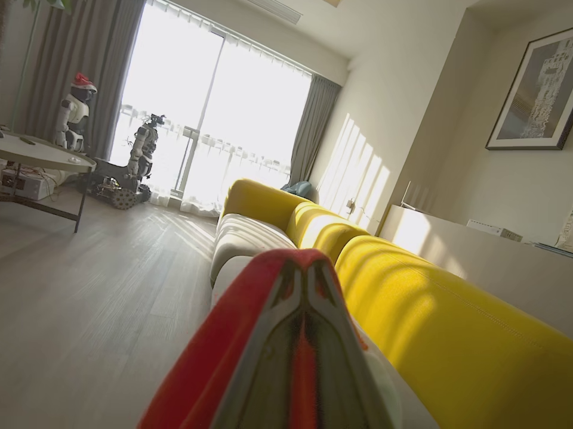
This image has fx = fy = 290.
1. Please report the distance between the lens and pixel column 378, row 293.
Its depth is about 122 cm.
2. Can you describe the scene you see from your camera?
I see a sunlit living room with a long sofa that has a yellow back and pale seats, and a framed picture hanging on the wall to the right. Near a big window with sheer and grey curtains, there are two robots beside a low table, one of them wearing a red hat. My gripper is in the foreground with something red around it.
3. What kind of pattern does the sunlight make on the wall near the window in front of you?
Bright slanted stripes.
